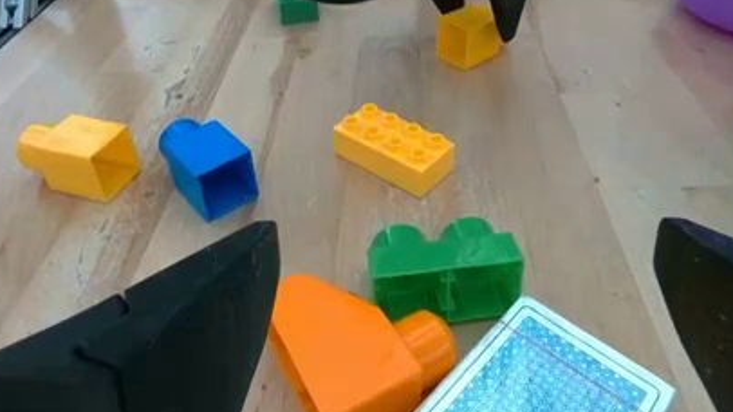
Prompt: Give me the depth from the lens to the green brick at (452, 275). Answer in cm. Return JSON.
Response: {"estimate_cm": 23.9}

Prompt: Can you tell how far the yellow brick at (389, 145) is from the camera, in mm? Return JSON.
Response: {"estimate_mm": 317}

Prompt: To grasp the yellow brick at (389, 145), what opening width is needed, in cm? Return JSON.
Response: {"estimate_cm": 3.5}

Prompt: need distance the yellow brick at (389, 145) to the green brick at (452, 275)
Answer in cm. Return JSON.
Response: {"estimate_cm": 9.8}

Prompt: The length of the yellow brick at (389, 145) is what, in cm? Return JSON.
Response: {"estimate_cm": 6.6}

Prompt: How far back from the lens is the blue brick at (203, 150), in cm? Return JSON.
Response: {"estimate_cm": 29.6}

